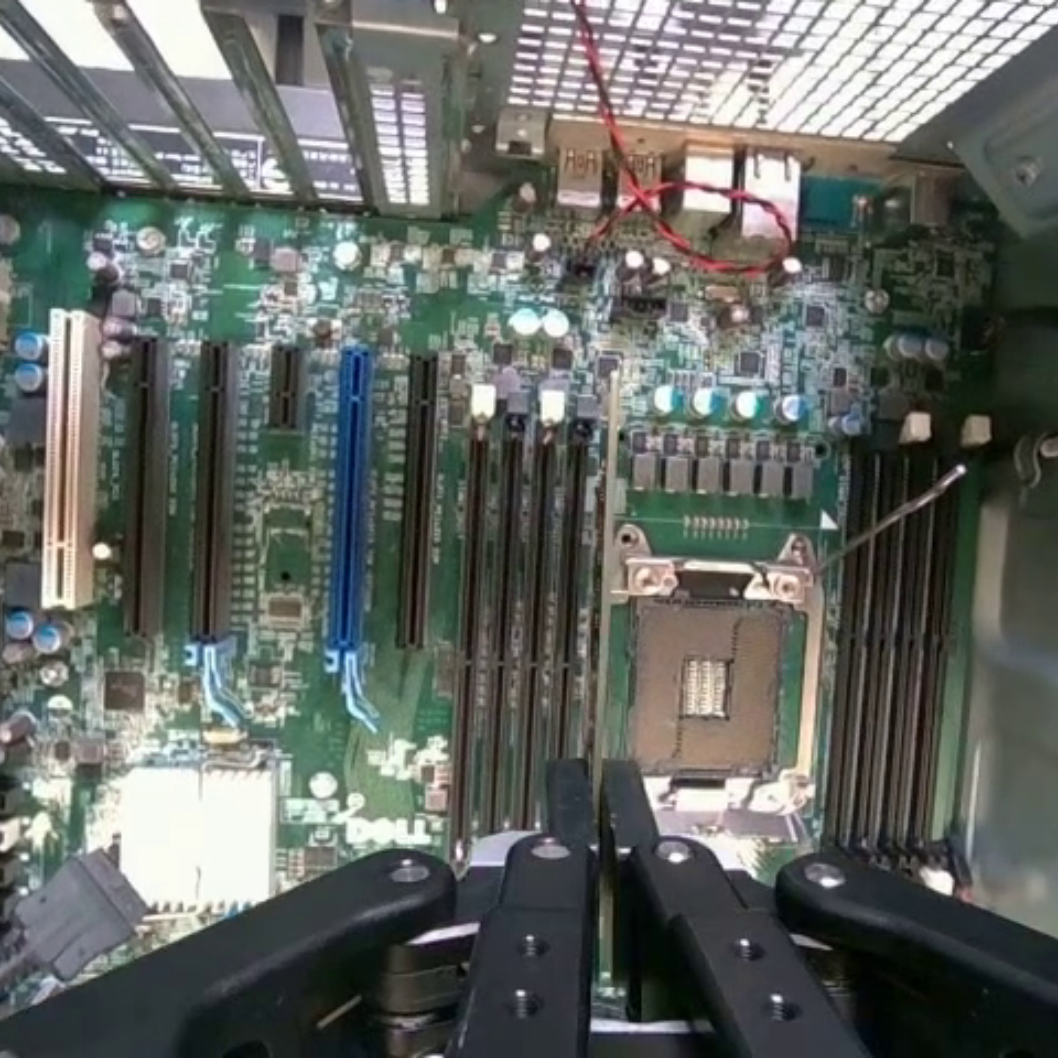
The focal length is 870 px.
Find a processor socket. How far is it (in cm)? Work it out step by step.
Location: (704, 686)
Endpoints: (705, 768), (712, 605)
Span in the image = √((712 - 705)² + (768 - 605)²) = 163 px
Actual span ≈ 5.3 cm
Distance = focal length × actual span / span in the image = 870 × 5.3 / 163 = 28.3 cm
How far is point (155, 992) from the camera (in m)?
0.078
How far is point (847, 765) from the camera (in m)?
0.287
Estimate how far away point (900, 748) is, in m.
0.287
